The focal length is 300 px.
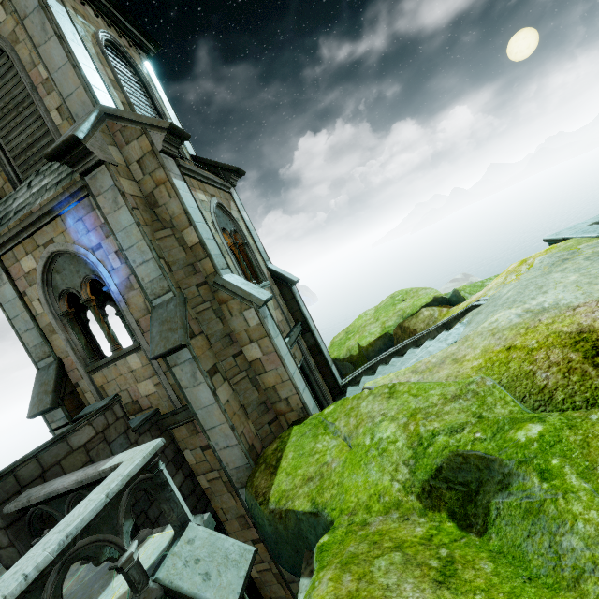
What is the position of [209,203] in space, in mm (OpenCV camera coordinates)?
(-2745, -2915, 9102)

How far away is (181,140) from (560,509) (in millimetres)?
9611

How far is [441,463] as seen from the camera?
3812mm

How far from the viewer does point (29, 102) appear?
787cm

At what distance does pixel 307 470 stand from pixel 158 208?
22.9 feet

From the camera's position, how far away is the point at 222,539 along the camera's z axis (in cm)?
396

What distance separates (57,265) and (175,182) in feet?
12.3

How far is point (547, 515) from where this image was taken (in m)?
2.72

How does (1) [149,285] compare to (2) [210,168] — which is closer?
(1) [149,285]

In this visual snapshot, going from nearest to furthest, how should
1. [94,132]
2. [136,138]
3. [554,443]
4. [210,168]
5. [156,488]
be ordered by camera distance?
[554,443] → [156,488] → [94,132] → [136,138] → [210,168]

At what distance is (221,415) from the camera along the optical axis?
692cm

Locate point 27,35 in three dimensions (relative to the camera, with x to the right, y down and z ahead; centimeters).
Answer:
(-672, -654, 741)

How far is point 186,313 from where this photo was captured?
7.16 metres

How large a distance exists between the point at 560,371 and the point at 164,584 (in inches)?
214

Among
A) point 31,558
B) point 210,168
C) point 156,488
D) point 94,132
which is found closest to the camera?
point 31,558

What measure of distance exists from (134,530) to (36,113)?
1008 cm

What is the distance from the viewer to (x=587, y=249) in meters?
6.63

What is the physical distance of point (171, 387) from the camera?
762 centimetres

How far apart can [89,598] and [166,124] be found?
8596 mm

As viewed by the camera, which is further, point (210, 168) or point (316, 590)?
point (210, 168)

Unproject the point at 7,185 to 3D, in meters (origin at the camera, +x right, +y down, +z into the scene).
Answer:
(-8.19, -3.18, 8.38)

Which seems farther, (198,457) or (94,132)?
(198,457)

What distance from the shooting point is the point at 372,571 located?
303 centimetres
